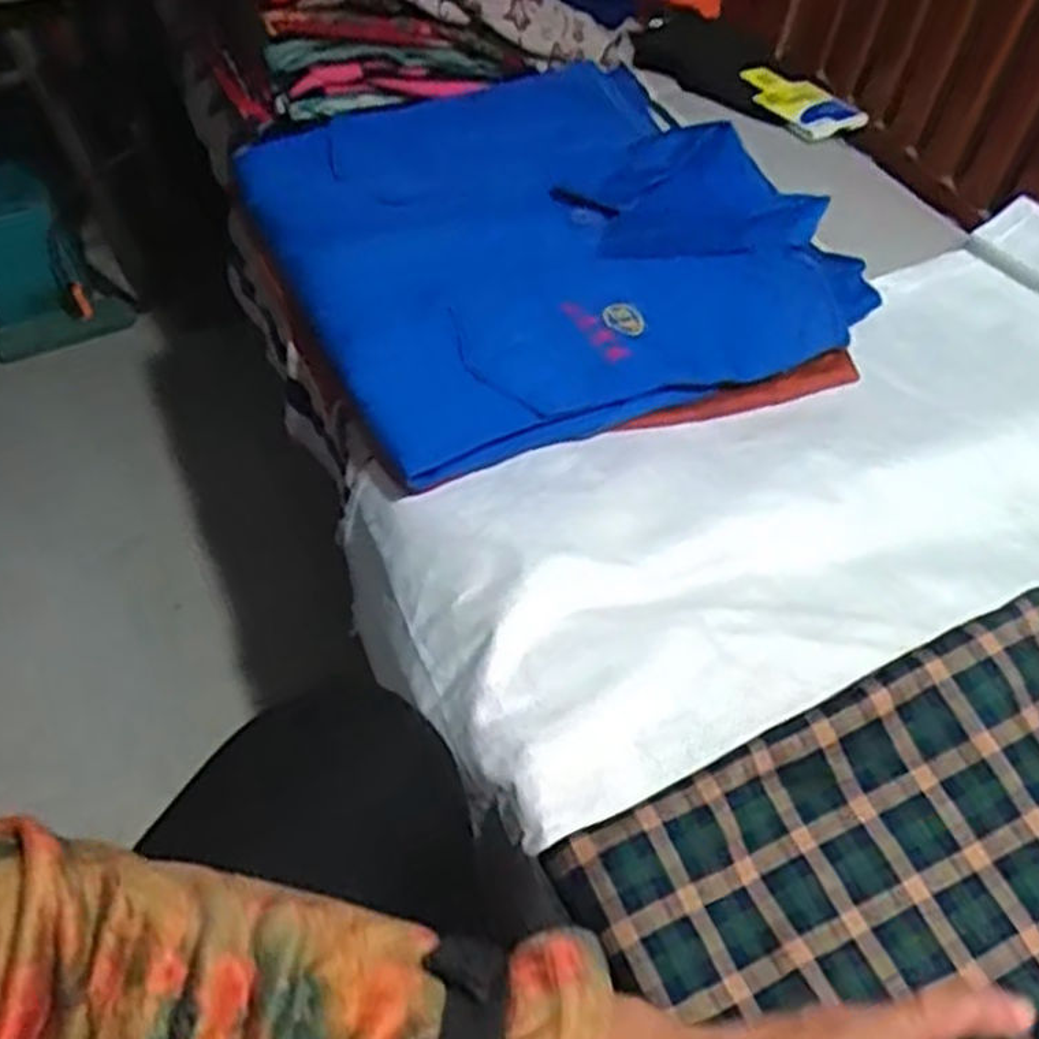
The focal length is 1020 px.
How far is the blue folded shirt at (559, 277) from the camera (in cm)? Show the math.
Edges: (326, 355), (824, 196)
True size ≈ 36.3 cm
Apparent size = √((824 − 326)² + (355 − 196)²) = 523 px
Distance = focal length × true size ÷ apparent size = 1020 × 36.3 ÷ 523 = 70.8 cm
